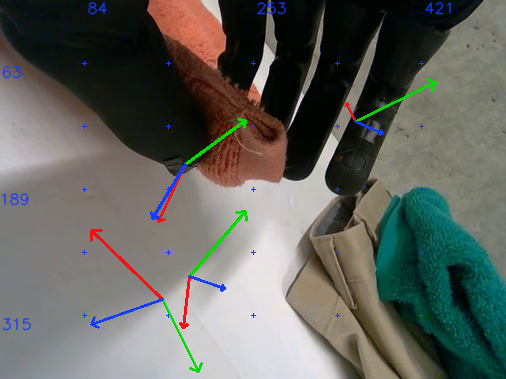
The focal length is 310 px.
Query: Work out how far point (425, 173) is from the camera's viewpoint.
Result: The camera sees point (425, 173) at a depth of 0.590 m.
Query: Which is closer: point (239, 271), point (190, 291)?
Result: Checking point (239, 271) against point (190, 291), the one with less depth is point (190, 291).
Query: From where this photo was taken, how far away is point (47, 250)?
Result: From the viewpoint of this photo, point (47, 250) is 0.126 m away.
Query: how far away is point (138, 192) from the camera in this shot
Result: From where the picture was taken, point (138, 192) is about 0.177 m away.
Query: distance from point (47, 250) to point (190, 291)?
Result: Straight-line distance, point (47, 250) to point (190, 291): 0.071 m.
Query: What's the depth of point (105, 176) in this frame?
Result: Looking through the camera, point (105, 176) is about 0.167 m away.
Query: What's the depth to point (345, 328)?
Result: The estimated depth of point (345, 328) from the camera is 0.211 m.
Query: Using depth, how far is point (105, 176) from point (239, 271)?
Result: The actual distance between point (105, 176) and point (239, 271) is close to 0.100 m.
